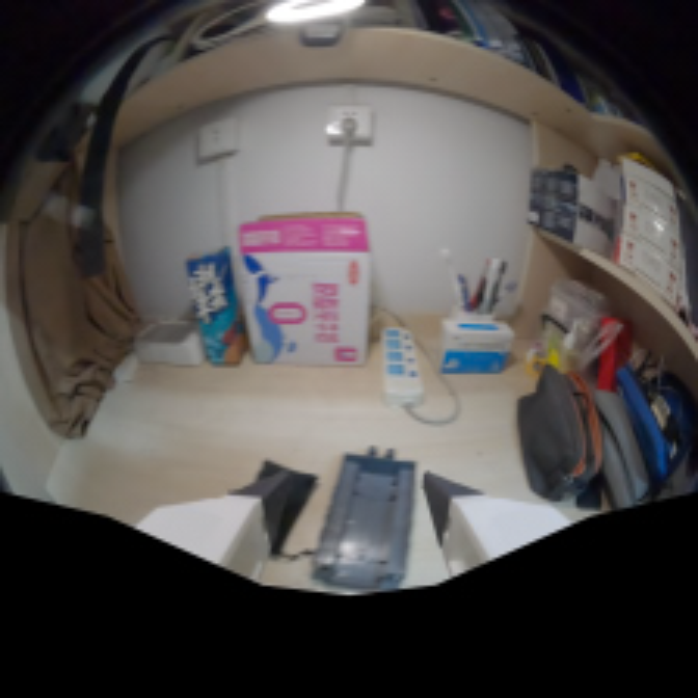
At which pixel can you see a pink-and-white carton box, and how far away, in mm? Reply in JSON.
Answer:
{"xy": [303, 291], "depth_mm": 449}

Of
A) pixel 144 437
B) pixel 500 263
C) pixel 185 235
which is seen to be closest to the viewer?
pixel 144 437

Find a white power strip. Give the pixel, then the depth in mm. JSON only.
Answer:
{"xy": [403, 366], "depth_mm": 487}

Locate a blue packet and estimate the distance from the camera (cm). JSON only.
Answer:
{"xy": [216, 306], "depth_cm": 45.4}

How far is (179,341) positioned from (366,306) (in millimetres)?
400

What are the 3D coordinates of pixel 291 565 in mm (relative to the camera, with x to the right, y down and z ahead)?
(-64, 239, 226)

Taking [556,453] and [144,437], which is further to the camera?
[144,437]

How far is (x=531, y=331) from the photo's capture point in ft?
2.02

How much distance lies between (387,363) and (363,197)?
359 mm

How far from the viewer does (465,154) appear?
1.475 feet

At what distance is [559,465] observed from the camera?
0.25 meters

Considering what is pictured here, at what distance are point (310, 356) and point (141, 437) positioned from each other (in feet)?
1.19

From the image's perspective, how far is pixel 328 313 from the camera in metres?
0.47

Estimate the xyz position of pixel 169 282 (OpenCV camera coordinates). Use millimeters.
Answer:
(-494, -190, 615)

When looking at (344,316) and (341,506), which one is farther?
(344,316)

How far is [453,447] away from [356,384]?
20.5 cm

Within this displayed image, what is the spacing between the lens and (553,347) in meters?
0.50

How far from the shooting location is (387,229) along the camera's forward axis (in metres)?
0.56

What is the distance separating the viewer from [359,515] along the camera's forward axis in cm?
27.7

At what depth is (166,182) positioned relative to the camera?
46.1cm
